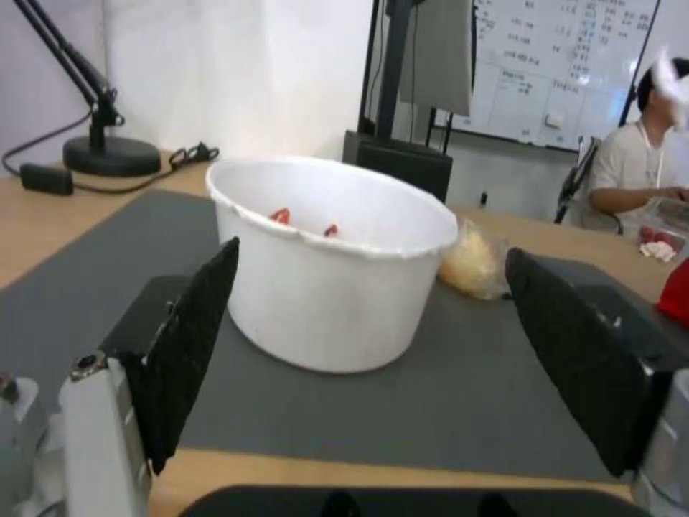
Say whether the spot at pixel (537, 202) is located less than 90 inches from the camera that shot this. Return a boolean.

False

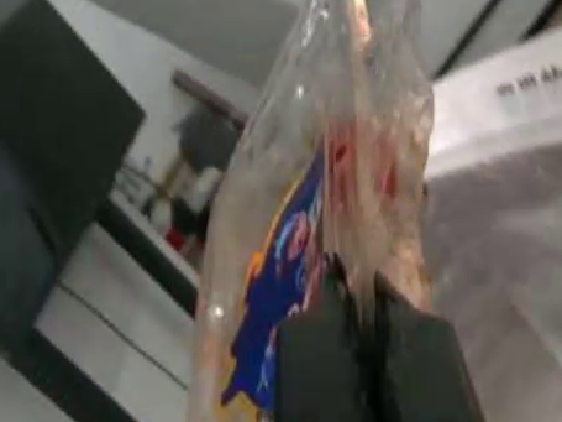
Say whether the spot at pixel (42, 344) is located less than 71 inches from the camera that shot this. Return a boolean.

True

